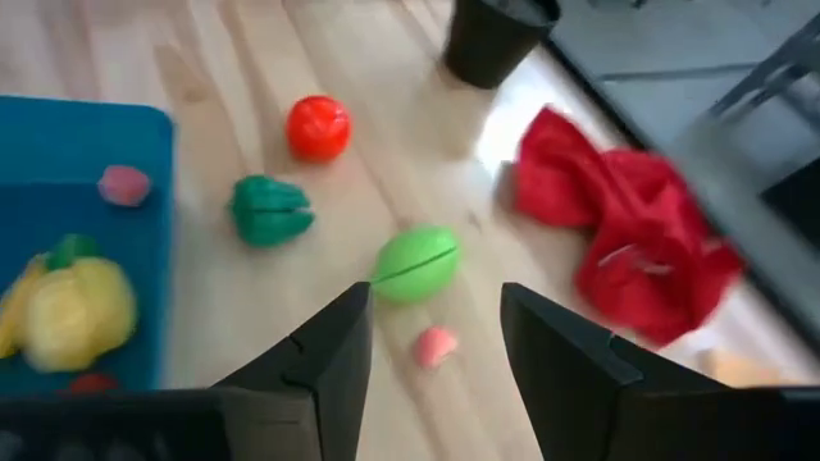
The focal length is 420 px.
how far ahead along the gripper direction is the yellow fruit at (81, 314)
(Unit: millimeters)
80
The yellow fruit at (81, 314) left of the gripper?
yes
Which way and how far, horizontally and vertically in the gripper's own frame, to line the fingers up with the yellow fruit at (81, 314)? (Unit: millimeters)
left by 171, down by 55
